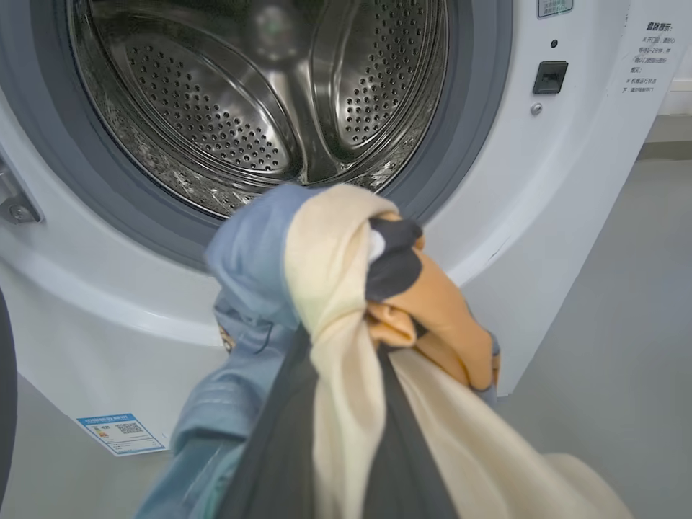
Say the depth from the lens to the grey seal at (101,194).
24.6 cm
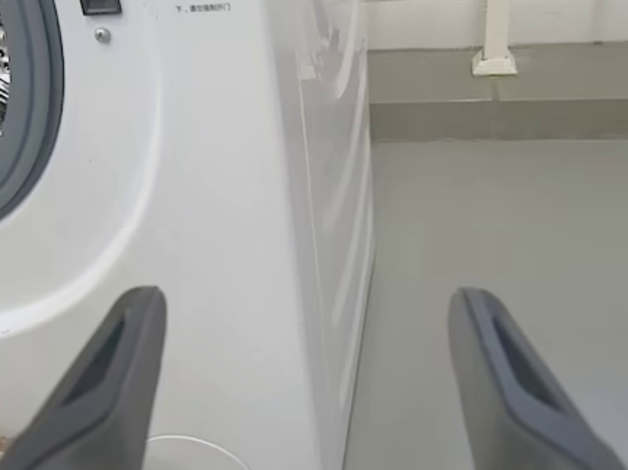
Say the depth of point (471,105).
106.2 cm
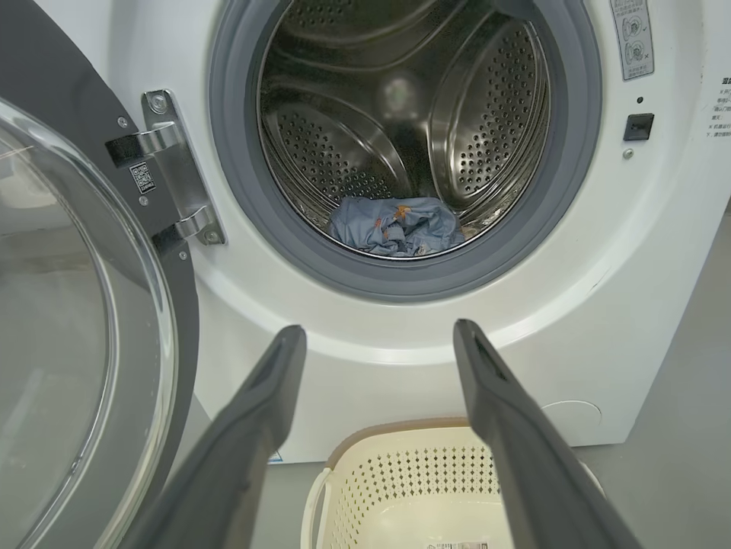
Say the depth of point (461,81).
58.8 cm
